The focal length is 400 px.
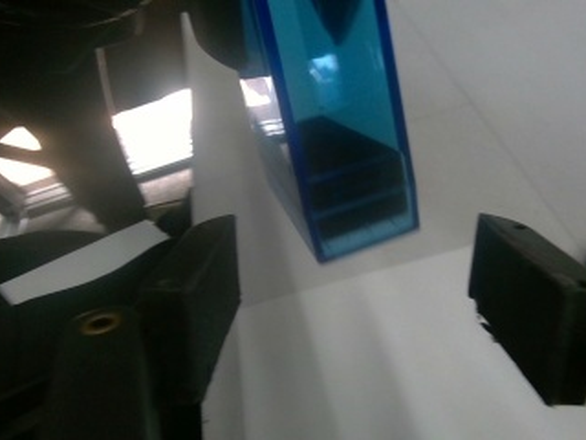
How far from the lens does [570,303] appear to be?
64mm

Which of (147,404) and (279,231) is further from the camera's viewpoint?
(279,231)

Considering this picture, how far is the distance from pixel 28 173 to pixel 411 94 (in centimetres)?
128.2

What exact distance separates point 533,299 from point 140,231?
0.932 ft

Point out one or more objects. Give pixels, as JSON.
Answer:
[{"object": "blue stamp", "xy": [341, 118]}]

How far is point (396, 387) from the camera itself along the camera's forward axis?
0.173 meters

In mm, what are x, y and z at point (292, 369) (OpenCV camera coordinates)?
(0, 71, 190)

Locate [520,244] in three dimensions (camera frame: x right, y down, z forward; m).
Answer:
(0.047, 0.005, 0.079)

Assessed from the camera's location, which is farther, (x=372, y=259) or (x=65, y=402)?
(x=372, y=259)

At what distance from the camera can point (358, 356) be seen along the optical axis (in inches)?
7.30

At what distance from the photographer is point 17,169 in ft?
3.946

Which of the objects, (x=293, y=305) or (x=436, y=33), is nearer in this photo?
(x=293, y=305)

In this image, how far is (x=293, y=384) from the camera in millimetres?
186

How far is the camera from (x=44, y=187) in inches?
48.43

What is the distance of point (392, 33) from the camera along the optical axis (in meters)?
0.324

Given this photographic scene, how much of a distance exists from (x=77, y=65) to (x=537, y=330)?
1.115 feet

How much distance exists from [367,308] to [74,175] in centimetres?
34.5

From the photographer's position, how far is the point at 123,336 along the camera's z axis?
66 mm
